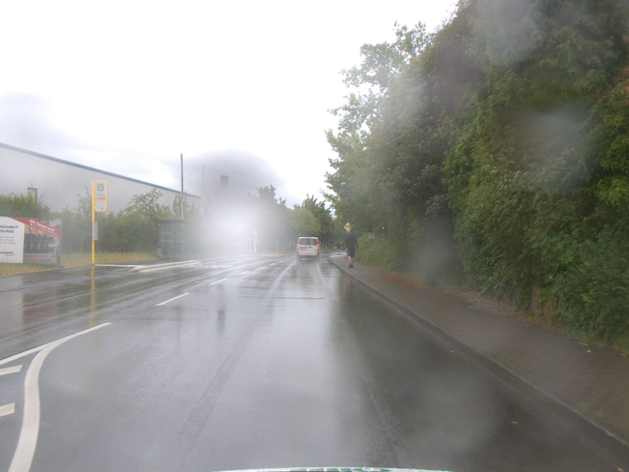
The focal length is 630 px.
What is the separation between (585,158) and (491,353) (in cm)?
338

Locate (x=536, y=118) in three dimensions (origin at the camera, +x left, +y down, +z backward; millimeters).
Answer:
(-3727, -1878, -10695)

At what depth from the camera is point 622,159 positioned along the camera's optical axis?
356 inches

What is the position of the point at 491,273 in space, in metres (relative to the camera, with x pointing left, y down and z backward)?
(-3.50, 0.72, -12.58)

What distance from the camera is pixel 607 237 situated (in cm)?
906

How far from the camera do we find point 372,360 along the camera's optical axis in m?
7.89

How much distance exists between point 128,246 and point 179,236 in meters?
7.51

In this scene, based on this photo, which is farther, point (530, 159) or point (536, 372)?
point (530, 159)

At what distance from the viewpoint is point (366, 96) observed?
35.6 m

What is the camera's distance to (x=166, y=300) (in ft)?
47.3

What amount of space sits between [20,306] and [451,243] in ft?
56.3

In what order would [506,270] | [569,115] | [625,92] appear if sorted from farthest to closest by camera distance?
[506,270]
[569,115]
[625,92]

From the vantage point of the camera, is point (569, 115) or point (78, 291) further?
point (78, 291)

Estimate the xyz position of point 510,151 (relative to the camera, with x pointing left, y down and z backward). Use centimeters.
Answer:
(-343, -141, -1112)

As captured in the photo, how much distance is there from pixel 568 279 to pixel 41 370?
7.12 metres

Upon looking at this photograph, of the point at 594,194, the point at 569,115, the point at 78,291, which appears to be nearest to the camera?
the point at 594,194

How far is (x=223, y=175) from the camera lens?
208 ft

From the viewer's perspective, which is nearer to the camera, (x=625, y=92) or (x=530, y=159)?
(x=625, y=92)

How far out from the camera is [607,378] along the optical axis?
6.30 meters

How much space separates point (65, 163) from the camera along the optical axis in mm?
39802

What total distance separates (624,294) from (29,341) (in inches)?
916

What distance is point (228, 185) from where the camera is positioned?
63.2m

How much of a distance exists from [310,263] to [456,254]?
33.4 metres
